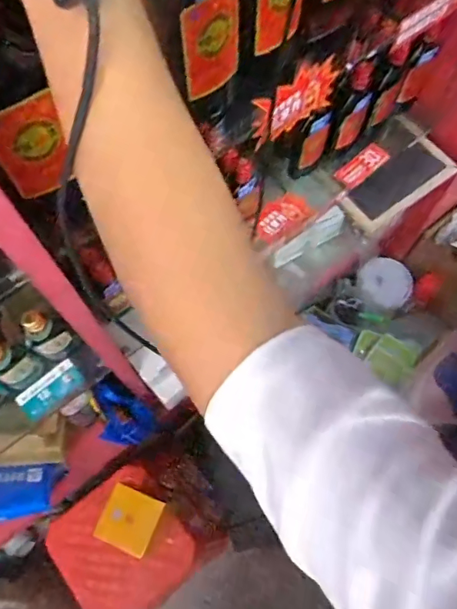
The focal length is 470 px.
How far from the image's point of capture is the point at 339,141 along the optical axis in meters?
0.902

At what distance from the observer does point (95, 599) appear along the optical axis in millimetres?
979

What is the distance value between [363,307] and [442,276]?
0.865 feet

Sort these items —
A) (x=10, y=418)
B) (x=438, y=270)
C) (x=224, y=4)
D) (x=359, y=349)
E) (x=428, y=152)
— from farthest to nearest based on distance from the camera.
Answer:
(x=438, y=270) → (x=359, y=349) → (x=428, y=152) → (x=10, y=418) → (x=224, y=4)

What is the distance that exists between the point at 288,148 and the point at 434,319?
2.541 feet

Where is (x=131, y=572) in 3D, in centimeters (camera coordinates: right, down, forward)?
(-21.1, 58.3, 101.9)

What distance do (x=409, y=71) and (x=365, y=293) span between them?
0.668m

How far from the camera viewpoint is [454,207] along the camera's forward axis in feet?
4.459

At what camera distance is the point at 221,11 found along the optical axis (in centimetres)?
45.3

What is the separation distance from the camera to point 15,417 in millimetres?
837

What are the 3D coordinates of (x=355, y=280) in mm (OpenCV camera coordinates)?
(383, -73, 1410)

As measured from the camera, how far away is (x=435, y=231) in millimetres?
1383

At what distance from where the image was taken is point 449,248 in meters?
1.388

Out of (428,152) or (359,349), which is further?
(359,349)

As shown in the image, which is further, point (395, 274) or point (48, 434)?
point (395, 274)

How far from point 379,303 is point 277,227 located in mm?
648

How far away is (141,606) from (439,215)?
4.152ft

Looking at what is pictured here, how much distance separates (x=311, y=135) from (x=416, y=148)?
29.2 centimetres

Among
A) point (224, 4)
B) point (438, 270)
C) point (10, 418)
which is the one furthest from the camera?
point (438, 270)

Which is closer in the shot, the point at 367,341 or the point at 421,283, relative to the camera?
the point at 367,341

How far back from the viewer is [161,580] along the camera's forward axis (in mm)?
1030

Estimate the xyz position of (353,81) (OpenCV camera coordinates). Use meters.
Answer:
(0.219, -0.389, 0.820)

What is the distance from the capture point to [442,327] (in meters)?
1.409
